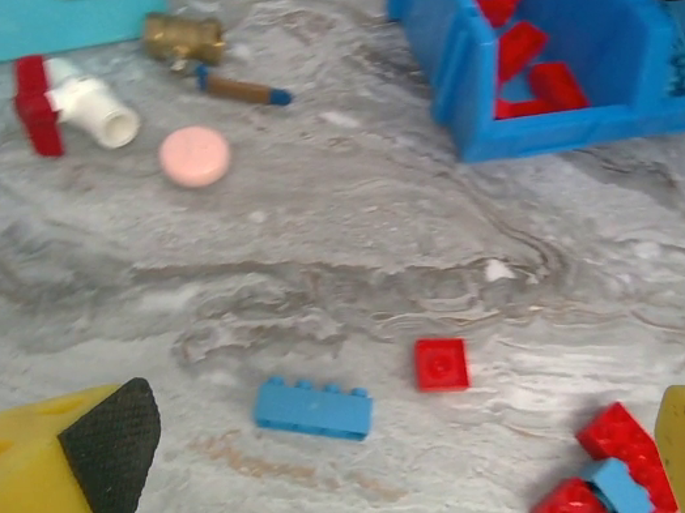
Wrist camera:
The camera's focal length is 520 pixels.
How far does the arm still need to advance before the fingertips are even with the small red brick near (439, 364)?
0.185 m
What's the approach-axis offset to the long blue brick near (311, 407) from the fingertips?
0.140 m
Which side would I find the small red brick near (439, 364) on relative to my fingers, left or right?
Right
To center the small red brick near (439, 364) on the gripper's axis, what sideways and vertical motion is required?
Right: 0.025 m, then down: 0.150 m
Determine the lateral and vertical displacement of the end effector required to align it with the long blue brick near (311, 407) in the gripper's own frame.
Left: 0.048 m, then down: 0.141 m
